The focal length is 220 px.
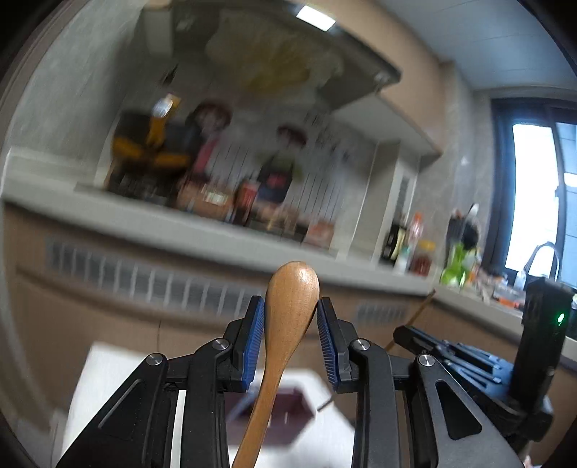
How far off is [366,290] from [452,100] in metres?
1.298

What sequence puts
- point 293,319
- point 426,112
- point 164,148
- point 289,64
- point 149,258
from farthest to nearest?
point 426,112
point 289,64
point 164,148
point 149,258
point 293,319

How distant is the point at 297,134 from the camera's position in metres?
0.985

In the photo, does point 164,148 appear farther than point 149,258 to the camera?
Yes

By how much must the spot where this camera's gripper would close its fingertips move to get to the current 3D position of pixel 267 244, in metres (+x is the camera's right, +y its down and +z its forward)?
(-0.040, -0.033, 0.286)

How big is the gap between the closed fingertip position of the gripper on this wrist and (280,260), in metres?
0.302

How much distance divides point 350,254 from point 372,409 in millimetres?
1211

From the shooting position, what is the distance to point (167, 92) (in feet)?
2.305

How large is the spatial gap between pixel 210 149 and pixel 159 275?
2.219 ft

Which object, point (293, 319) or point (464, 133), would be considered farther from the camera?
point (464, 133)

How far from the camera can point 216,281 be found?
1.359ft

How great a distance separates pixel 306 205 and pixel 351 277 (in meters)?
0.629

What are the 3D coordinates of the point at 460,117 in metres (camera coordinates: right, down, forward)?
(0.975, -0.722, 0.824)

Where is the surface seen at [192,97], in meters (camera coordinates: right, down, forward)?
(-0.431, -0.646, 0.757)

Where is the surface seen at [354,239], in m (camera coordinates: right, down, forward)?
(0.366, -0.022, 1.216)

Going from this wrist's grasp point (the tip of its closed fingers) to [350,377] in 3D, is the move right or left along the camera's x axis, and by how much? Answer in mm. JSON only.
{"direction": "right", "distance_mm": 22}

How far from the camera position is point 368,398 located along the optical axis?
2.03 inches

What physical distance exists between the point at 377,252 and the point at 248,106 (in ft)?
3.109

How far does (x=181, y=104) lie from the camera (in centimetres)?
74.7

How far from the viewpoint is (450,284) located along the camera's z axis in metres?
0.850

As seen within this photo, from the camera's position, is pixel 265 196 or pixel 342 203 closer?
pixel 265 196

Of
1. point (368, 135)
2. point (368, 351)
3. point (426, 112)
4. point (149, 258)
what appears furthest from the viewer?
point (368, 135)

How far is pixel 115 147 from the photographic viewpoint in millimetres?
410

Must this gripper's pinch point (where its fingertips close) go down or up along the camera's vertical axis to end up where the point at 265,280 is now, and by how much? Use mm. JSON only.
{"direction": "down", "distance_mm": 43}

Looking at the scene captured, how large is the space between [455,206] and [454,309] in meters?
0.568

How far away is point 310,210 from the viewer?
3.583ft

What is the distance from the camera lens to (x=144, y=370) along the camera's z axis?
0.184 ft
